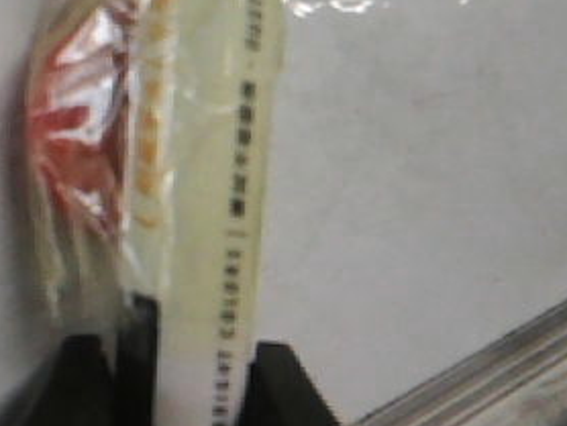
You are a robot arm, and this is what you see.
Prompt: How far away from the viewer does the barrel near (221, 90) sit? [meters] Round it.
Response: 0.10 meters

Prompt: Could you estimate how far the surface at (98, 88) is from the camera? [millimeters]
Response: 107 millimeters

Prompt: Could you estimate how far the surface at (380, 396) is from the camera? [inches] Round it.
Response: 6 inches

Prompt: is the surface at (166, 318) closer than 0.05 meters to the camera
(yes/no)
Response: no

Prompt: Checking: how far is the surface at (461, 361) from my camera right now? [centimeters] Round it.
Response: 17 centimeters

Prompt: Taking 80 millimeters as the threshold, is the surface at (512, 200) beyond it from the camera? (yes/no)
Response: yes

